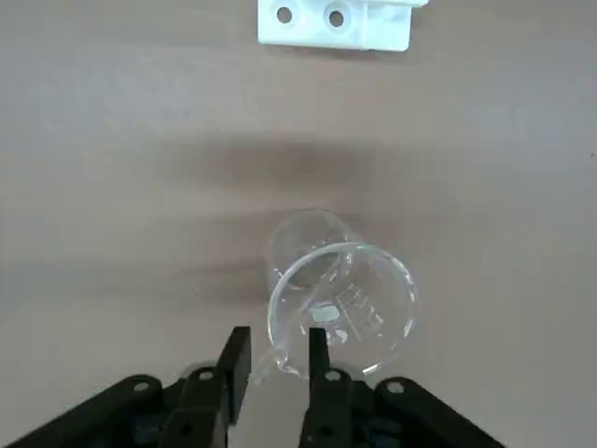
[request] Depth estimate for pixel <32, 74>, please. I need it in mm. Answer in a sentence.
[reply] It's roughly 222 mm from the lens.
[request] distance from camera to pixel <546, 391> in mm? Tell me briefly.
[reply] Roughly 350 mm.
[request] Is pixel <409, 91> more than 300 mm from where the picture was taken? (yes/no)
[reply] no
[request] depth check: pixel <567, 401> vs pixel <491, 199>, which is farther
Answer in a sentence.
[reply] Pixel <567, 401> sits farther back.
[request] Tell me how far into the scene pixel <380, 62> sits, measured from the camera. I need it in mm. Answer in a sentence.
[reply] It's 249 mm away.
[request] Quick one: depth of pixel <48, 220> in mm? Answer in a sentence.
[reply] That's 246 mm.
